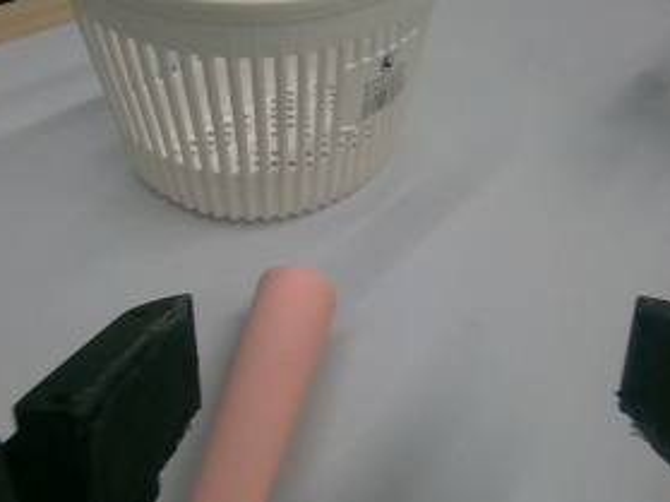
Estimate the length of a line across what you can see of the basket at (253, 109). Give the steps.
Physical size ≈ 13.2 cm
Edges: (111, 110), (407, 110)
Size in the image = 407 − 111 = 296 px
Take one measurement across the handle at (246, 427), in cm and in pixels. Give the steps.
Physical size ≈ 2.3 cm
Edges: (218, 417), (289, 442)
Size in the image = √((289 − 218)² + (442 − 417)²) = 75 px
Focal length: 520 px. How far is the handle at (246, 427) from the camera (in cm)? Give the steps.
Depth = focal length × physical size ÷ size in the image = 520 × 2.3 ÷ 75 = 15.9 cm
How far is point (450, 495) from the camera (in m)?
0.176
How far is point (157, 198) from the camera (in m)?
0.248
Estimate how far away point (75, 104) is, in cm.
28.9
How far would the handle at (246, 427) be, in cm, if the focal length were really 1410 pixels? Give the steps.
Depth = focal length × physical size ÷ size in the image = 1410 × 2.3 ÷ 75 = 43.2 cm
